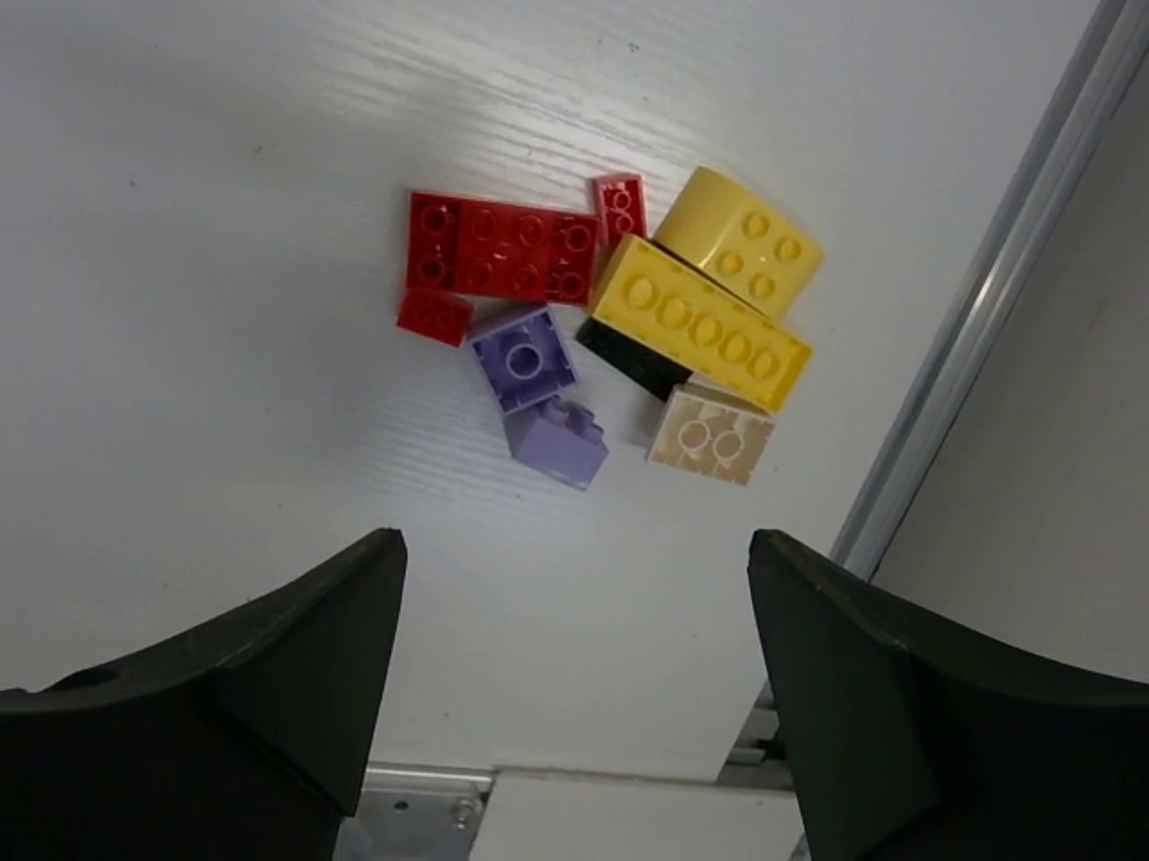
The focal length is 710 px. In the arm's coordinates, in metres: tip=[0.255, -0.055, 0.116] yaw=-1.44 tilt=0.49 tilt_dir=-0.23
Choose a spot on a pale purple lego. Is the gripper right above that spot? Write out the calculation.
Pale purple lego: pixel (552, 438)
Spot straight below the gripper: (516, 375)
Offset right in the image ~ 0.011 m
Offset up in the image ~ -0.021 m
Image right, in the arm's axes = (cos(yaw), sin(yaw)) = (cos(-1.44), sin(-1.44)) = (0.130, -0.991)
Image up, in the arm's axes = (-sin(yaw), cos(yaw)) = (0.991, 0.130)
Move = offset right * image right + offset up * image up = 0.011 * (0.130, -0.991) + (-0.021) * (0.991, 0.130) = (-0.019, -0.014) m
Target = tip + move = (0.255, -0.055) + (-0.019, -0.014) = (0.236, -0.069) m
Distance to move = sqrt((-0.019)**2 + (-0.014)**2) = 0.024 m
Lined up (within 0.02 m)? 0.024 >= 0.02, so no
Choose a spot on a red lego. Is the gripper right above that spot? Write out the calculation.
Red lego: pixel (620, 205)
Spot straight below the gripper: (516, 375)
Offset right in the image ~ 0.041 m
Offset up in the image ~ 0.057 m
Image right, in the arm's axes = (cos(yaw), sin(yaw)) = (cos(-1.44), sin(-1.44)) = (0.130, -0.991)
Image up, in the arm's axes = (-sin(yaw), cos(yaw)) = (0.991, 0.130)
Move = offset right * image right + offset up * image up = 0.041 * (0.130, -0.991) + 0.057 * (0.991, 0.130) = (0.062, -0.033) m
Target = tip + move = (0.255, -0.055) + (0.062, -0.033) = (0.317, -0.088) m
Distance to move = sqrt(0.062**2 + (-0.033)**2) = 0.070 m
Lined up (within 0.02 m)? 0.070 >= 0.02, so no
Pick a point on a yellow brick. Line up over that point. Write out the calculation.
Yellow brick: pixel (652, 296)
Spot straight below the gripper: (516, 375)
Offset right in the image ~ 0.050 m
Offset up in the image ~ 0.027 m
Image right, in the arm's axes = (cos(yaw), sin(yaw)) = (cos(-1.44), sin(-1.44)) = (0.130, -0.991)
Image up, in the arm's axes = (-sin(yaw), cos(yaw)) = (0.991, 0.130)
Move = offset right * image right + offset up * image up = 0.050 * (0.130, -0.991) + 0.027 * (0.991, 0.130) = (0.033, -0.046) m
Target = tip + move = (0.255, -0.055) + (0.033, -0.046) = (0.288, -0.101) m
Distance to move = sqrt(0.033**2 + (-0.046)**2) = 0.057 m
Already lined up (within 0.02 m)? 0.057 >= 0.02, so no
